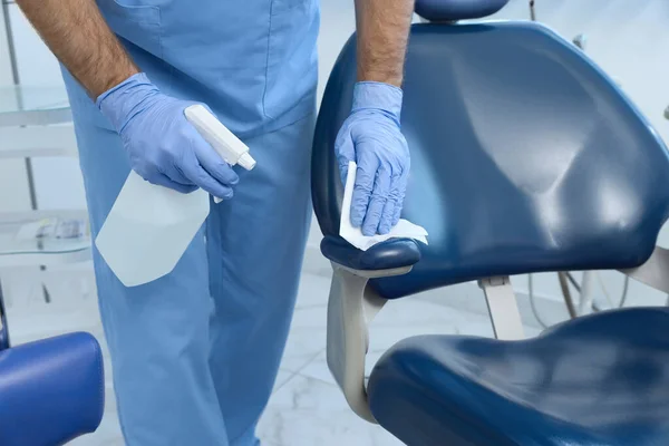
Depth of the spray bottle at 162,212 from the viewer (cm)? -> 135 cm.
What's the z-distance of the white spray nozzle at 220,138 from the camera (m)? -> 1.27 m.
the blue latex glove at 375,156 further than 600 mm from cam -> Yes.
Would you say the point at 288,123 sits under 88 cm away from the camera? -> No.
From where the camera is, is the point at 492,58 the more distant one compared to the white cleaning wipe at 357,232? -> Yes.
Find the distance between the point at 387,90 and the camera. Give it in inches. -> 56 in.
